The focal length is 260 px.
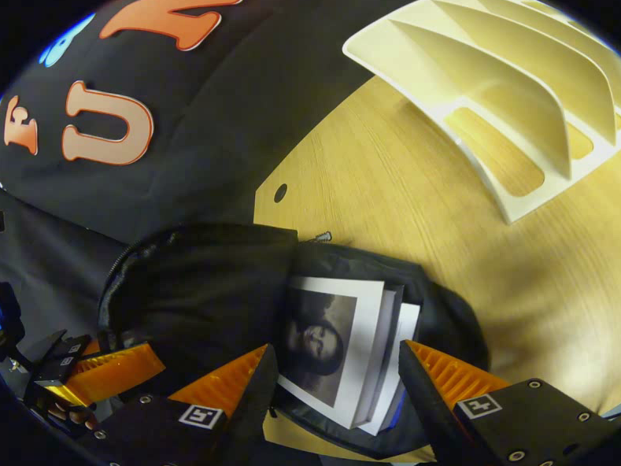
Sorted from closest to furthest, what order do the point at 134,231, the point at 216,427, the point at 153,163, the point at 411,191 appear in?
the point at 216,427 → the point at 411,191 → the point at 153,163 → the point at 134,231

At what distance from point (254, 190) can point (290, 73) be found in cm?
45.2

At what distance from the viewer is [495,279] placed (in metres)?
0.187

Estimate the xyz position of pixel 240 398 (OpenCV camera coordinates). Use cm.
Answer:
(-3.1, 7.7, 8.2)

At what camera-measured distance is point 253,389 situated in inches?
3.65

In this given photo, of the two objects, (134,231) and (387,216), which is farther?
(134,231)

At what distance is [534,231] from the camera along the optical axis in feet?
0.548

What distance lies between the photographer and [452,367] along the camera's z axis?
92mm

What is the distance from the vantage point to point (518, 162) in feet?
0.638

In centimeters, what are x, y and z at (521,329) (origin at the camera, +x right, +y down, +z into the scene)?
(18.0, 9.1, 14.7)

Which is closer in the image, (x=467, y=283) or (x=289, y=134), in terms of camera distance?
(x=467, y=283)

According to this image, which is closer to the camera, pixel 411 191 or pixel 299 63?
pixel 411 191

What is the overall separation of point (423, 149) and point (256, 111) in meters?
0.417

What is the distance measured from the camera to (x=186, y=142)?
22.59 inches

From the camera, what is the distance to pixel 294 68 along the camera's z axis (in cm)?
44.9

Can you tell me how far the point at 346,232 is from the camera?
38.7 cm

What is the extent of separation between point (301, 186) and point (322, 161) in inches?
3.12

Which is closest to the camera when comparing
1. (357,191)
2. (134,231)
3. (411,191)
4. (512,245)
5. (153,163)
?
(512,245)

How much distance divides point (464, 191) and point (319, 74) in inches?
17.65

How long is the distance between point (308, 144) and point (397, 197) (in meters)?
0.376

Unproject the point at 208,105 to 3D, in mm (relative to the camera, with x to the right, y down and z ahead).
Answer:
(-243, -339, 494)

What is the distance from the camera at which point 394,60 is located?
0.231 metres

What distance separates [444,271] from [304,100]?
0.531 meters
